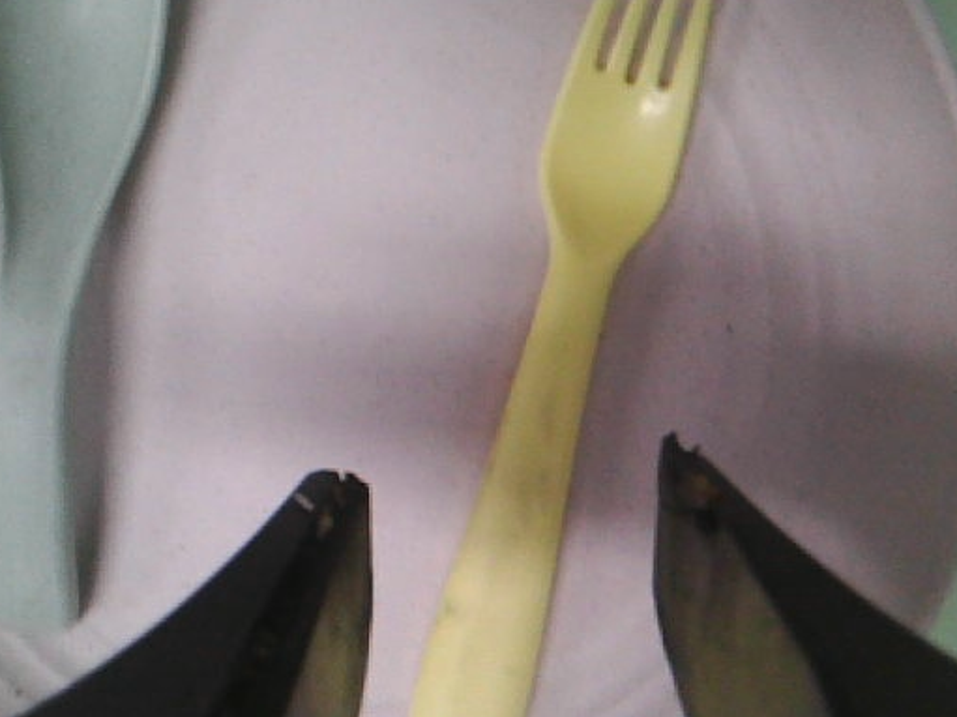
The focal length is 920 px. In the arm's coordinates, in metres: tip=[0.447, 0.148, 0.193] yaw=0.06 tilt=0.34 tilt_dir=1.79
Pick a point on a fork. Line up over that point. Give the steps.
Fork: pixel (566, 343)
Where the gripper would land: (528, 443)
Offset right in the image ≈ 0.007 m
Offset up in the image ≈ 0.019 m
Image right, in the arm's axes = (cos(yaw), sin(yaw)) = (cos(0.06), sin(0.06)) = (0.998, 0.060)
Image up, in the arm's axes = (-sin(yaw), cos(yaw)) = (-0.060, 0.998)
Move = offset right · image right + offset up · image up = 0.007 · (0.998, 0.060) + 0.019 · (-0.060, 0.998) = (0.006, 0.019) m
New position = tip + move = (0.447, 0.148) + (0.006, 0.019) = (0.453, 0.167) m
Length of the move = √(0.006² + 0.019²) = 0.01992 m
Lined up already (within 0.02 m)? 0.01992 < 0.02, so yes
